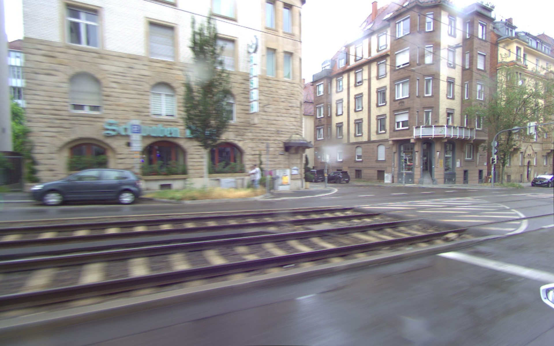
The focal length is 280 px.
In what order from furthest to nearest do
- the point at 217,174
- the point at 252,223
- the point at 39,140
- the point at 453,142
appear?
the point at 453,142 → the point at 217,174 → the point at 39,140 → the point at 252,223

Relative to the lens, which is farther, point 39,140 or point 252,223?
point 39,140

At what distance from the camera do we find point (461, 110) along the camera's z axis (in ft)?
98.8

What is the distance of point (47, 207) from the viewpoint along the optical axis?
1061 cm

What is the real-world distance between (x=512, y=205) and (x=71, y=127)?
69.1 ft

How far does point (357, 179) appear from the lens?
125 ft

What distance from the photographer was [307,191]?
1898 cm

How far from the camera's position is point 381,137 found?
3451cm

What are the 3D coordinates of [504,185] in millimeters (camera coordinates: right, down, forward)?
(22509, 993, 28408)

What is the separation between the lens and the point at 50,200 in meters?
10.8

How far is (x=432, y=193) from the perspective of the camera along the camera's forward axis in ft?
59.2

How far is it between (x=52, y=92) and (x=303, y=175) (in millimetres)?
16840

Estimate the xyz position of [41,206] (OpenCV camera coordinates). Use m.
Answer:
(-8.65, 1.09, 10.33)

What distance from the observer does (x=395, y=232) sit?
7.94 m

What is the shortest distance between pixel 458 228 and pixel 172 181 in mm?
14921

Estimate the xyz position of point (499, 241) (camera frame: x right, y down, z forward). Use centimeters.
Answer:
(508, 147, 654)

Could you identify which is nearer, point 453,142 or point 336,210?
point 336,210

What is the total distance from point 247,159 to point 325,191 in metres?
5.72

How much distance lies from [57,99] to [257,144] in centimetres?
1122

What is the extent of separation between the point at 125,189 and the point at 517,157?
162ft

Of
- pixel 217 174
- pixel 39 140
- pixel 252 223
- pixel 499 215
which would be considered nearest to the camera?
pixel 252 223

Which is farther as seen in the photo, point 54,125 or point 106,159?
point 106,159

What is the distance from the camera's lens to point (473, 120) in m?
32.5
